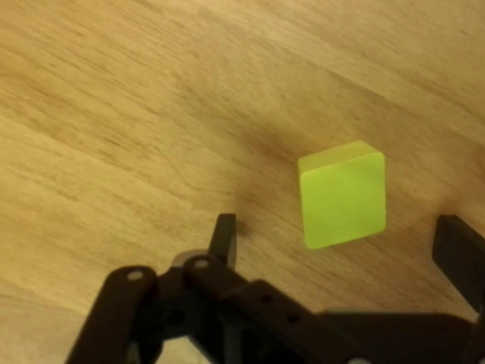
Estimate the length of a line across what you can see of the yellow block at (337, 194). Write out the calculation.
Actual size ≈ 2.9 cm
Edge pixels: (300, 198), (385, 191)
Size in the image = sqrt((385 - 300)^2 + (198 - 191)^2) = 85 px
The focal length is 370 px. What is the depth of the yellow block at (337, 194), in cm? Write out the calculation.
Distance = focal length * actual size / size in the image = 370 * 2.9 / 85 = 12.6 cm
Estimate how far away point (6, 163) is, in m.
0.169
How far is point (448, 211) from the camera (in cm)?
16.1
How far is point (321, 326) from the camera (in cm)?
8.0
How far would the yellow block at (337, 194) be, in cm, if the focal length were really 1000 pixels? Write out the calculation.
Distance = focal length * actual size / size in the image = 1000 * 2.9 / 85 = 34.1 cm
